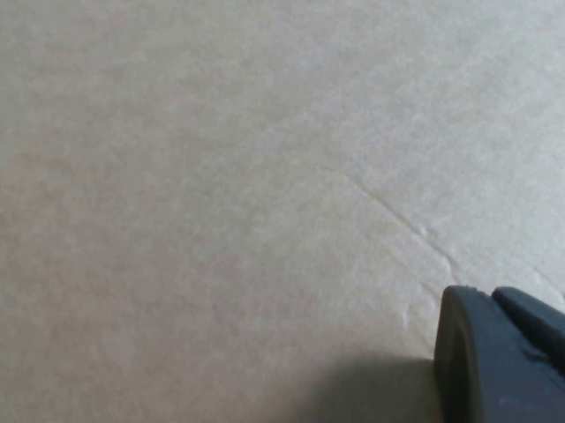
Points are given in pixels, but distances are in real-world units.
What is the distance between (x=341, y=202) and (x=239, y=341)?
0.050 metres

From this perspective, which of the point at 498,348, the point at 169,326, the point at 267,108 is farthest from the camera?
the point at 267,108

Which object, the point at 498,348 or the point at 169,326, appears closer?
the point at 498,348

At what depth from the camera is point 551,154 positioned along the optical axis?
173 mm

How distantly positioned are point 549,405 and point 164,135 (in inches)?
4.68

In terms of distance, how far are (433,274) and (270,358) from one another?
5.0 cm

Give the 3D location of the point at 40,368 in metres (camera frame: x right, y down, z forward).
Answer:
(-0.051, 0.032, 0.116)

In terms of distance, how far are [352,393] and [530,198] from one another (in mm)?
84

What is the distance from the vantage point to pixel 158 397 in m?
0.116

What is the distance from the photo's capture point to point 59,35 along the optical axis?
17.4 centimetres

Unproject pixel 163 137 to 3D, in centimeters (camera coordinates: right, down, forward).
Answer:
(-3.3, -2.4, 15.6)

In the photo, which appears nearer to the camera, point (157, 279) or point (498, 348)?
point (498, 348)

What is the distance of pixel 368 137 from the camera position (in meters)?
0.167

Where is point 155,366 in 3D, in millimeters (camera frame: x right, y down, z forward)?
(-27, 33, 119)

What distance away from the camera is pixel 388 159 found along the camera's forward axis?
0.534 ft

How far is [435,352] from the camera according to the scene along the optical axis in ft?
0.398

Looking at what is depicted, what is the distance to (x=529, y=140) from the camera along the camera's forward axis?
17.6cm

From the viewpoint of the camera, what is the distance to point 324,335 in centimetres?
12.8

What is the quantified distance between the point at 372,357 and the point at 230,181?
60 mm

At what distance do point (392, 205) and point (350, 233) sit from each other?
17 millimetres

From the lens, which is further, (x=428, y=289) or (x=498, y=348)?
(x=428, y=289)

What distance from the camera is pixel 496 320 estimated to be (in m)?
0.102

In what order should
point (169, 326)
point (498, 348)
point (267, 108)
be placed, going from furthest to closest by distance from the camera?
1. point (267, 108)
2. point (169, 326)
3. point (498, 348)
